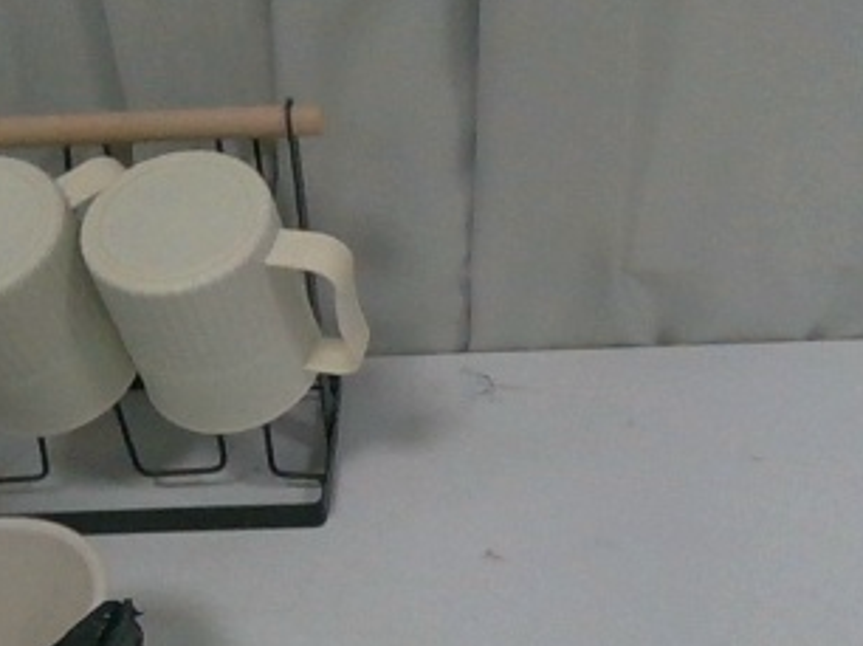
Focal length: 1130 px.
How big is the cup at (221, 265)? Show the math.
Real span ≈ 11.7 cm
Endpoints: (170, 155), (288, 408)
Apparent span = √((288 − 170)² + (408 − 155)²) = 279 px
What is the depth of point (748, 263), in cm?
61.7
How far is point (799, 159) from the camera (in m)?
0.58
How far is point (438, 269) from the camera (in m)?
0.61
